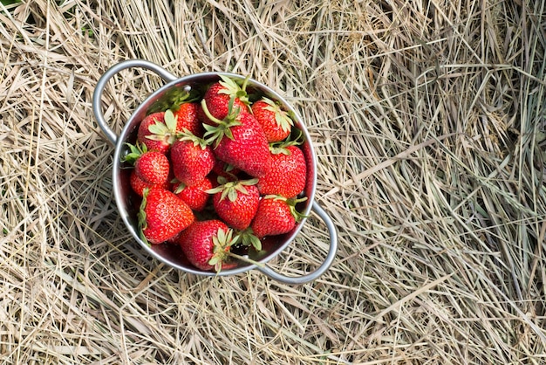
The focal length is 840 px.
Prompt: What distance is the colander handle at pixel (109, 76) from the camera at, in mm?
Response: Around 546 millimetres.

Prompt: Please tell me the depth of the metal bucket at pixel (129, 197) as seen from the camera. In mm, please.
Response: Around 554 millimetres.

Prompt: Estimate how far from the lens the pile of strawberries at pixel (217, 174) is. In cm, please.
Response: Around 55.7 centimetres.

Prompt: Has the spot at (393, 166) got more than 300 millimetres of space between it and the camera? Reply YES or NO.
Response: YES.

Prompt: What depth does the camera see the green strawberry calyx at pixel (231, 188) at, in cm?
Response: Around 54.0 centimetres.

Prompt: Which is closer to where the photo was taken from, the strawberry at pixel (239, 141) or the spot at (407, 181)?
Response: The strawberry at pixel (239, 141).

